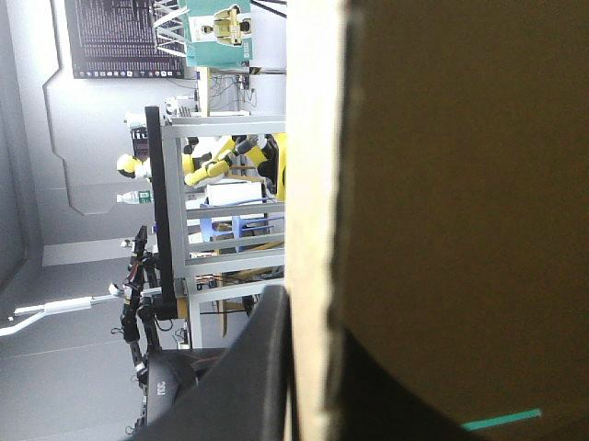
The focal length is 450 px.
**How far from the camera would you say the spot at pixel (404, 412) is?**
64mm

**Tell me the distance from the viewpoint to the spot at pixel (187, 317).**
2306mm

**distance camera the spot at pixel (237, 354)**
83mm

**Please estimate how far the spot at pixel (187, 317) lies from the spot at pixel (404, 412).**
2376mm

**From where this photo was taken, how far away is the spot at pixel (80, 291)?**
4738mm

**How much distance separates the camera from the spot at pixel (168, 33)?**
2501mm

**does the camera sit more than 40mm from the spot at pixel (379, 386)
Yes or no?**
yes

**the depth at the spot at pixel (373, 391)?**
71mm

